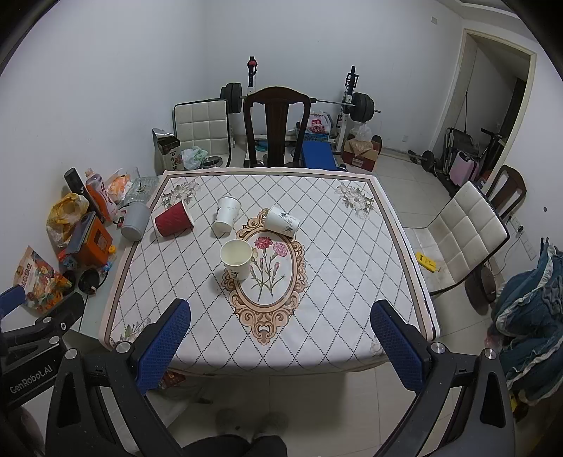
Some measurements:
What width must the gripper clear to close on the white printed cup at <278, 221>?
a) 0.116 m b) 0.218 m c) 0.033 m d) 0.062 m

d

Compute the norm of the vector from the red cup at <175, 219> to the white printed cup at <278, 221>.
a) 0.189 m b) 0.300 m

b

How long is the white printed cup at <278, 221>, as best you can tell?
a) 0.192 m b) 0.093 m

b

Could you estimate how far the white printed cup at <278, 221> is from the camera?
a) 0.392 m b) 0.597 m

b

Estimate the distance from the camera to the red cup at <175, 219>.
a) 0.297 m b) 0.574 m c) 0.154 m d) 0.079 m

b

